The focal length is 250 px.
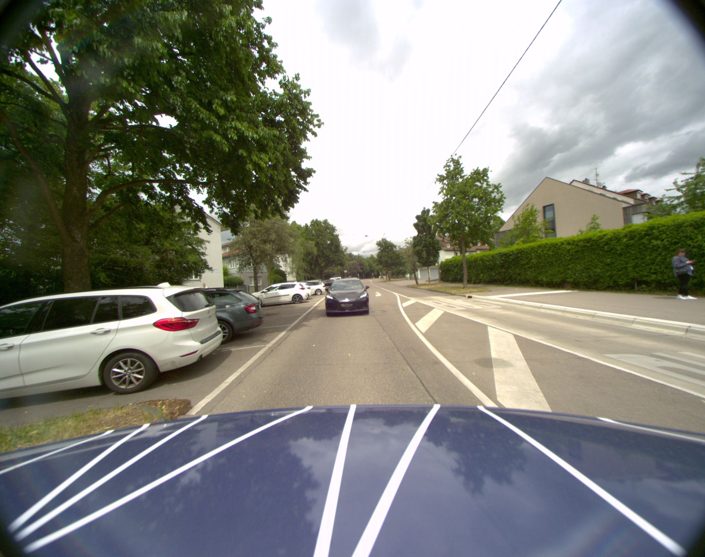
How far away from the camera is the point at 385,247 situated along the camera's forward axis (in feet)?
198

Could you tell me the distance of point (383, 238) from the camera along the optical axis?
199ft

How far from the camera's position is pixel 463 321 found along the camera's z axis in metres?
8.34

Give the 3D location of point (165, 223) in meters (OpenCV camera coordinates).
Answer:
(-8.82, -2.69, 11.58)

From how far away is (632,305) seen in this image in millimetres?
8654

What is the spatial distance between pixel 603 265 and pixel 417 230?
636 inches

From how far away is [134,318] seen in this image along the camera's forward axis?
3.87 m

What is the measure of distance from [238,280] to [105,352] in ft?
123

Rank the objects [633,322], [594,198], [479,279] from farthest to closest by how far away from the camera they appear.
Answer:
[594,198]
[479,279]
[633,322]

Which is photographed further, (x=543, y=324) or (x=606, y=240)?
(x=606, y=240)

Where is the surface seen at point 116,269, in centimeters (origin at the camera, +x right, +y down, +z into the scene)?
(-1299, -65, 1352)

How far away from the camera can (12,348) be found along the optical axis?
3422 millimetres

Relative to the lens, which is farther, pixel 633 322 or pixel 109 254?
pixel 109 254

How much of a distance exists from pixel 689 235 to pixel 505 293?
736 cm

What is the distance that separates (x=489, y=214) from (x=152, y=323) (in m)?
18.3

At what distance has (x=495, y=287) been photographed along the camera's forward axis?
20028mm

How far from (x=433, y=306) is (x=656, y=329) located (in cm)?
736

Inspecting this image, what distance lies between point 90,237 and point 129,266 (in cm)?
679

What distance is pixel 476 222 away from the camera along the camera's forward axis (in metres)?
16.8

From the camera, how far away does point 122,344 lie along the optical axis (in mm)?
3614

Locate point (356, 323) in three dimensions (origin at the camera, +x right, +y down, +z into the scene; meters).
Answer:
(0.09, 1.52, 8.98)

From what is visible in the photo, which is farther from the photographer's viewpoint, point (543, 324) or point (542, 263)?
point (542, 263)

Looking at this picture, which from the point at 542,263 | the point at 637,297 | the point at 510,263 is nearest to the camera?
the point at 637,297
